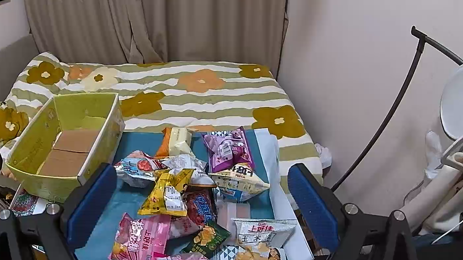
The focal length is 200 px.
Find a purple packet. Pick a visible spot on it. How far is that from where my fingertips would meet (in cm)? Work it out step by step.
Where the fingertips would meet: at (203, 163), depth ~ 12.9 cm
Purple packet: at (229, 148), depth ~ 44.6 cm
Forward = object depth - fingertip depth = 44.6 - 12.9 = 31.7 cm
Right of the fingertips ~ 6.1 cm
Down from the fingertips ~ 5.4 cm
Straight-line distance = sqrt(forward**2 + right**2 + down**2) = sqrt(31.7**2 + 6.1**2 + 5.4**2) = 32.7 cm
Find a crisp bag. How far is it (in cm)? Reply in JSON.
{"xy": [139, 239], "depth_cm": 27.3}
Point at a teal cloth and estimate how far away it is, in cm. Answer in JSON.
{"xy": [126, 199], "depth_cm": 40.4}
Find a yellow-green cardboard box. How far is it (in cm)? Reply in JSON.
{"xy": [75, 111], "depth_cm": 55.2}
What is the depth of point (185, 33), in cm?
140.4
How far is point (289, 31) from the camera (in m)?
1.258
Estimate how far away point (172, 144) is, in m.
0.495
